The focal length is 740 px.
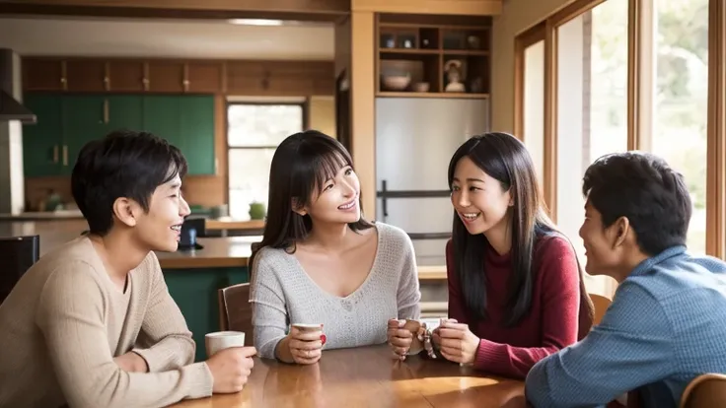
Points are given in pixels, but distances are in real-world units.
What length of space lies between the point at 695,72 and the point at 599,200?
6.91 ft

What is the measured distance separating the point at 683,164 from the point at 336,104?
348cm

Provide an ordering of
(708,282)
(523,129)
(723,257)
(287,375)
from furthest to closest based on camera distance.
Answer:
(523,129), (723,257), (287,375), (708,282)

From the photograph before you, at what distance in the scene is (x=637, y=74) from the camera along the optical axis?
3568mm

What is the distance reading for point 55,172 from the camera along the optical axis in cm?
784

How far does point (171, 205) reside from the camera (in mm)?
1505

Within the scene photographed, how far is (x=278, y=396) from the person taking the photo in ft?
4.65

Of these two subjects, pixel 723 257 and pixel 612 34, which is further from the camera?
pixel 612 34

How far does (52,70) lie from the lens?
305 inches

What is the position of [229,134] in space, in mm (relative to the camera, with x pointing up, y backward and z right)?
(775, -8250, -1490)

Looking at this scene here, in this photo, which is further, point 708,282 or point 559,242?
point 559,242

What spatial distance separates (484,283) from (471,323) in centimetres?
12

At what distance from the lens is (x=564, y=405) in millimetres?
1281

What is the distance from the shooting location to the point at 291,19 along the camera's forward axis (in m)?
5.49

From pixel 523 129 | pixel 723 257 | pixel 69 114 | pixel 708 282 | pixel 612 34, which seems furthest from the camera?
pixel 69 114

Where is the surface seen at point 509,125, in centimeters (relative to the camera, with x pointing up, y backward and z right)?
(56, -530, 105)

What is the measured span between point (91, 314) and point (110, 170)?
29 cm

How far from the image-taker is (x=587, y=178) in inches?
54.8

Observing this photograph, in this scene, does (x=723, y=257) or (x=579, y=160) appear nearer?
(x=723, y=257)

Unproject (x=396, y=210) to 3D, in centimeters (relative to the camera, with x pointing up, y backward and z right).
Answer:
(-5, -553, 25)

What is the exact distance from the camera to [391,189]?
553 centimetres

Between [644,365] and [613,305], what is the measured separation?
11 cm

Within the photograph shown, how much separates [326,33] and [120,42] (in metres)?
2.03
